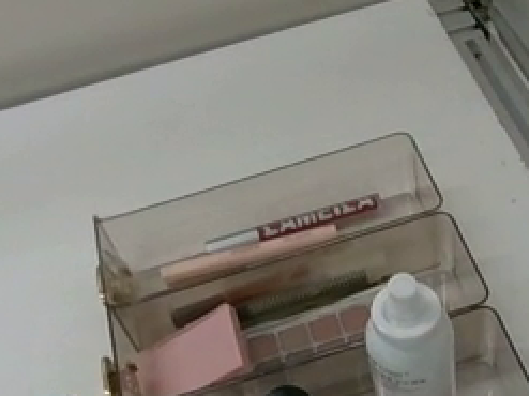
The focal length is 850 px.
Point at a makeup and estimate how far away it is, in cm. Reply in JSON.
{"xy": [335, 212], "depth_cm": 61.1}
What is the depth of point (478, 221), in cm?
60.9
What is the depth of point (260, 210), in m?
0.611
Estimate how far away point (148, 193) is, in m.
0.672
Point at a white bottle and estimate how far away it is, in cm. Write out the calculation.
Position in the image: (407, 326)
Opposite edges: (374, 371), (453, 352)
Size in the image = sqrt((453 - 374)^2 + (371 - 352)^2) = 81 px
True size: about 4.0 cm
Depth = focal length * true size / size in the image = 850 * 4.0 / 81 = 42.0 cm
